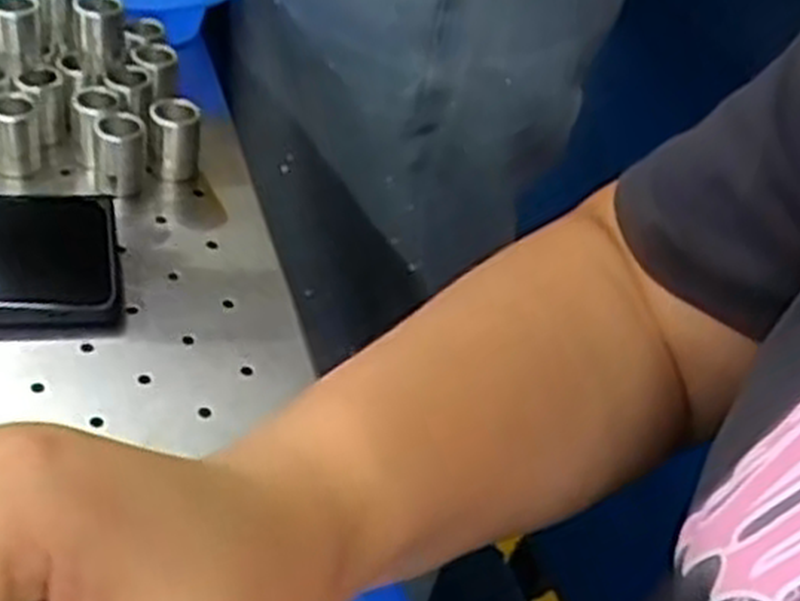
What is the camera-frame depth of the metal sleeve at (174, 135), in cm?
47.9
